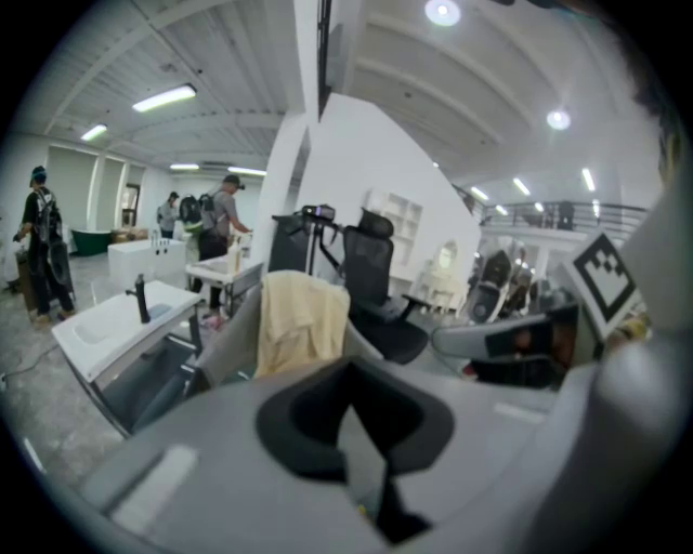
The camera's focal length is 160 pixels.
**Question:** Please report the distance between the lens and the point at column 269, row 241.
1. 1.65 metres
2. 0.76 metres
3. 3.56 metres
4. 0.35 metres
**Answer:** 1.

**Question:** Next, the distance between the point at column 378, row 264 and the point at column 234, row 282.
1. 1.10 metres
2. 1.73 metres
3. 2.72 metres
**Answer:** 1.

**Question:** Compute the depth of the point at column 444, row 139 in camera coordinates.
1. 0.31 metres
2. 0.68 metres
3. 1.49 metres
4. 3.25 metres
**Answer:** 4.

**Question:** Estimate the camera's range to the point at column 378, row 264.
1. 1.73 metres
2. 1.12 metres
**Answer:** 2.

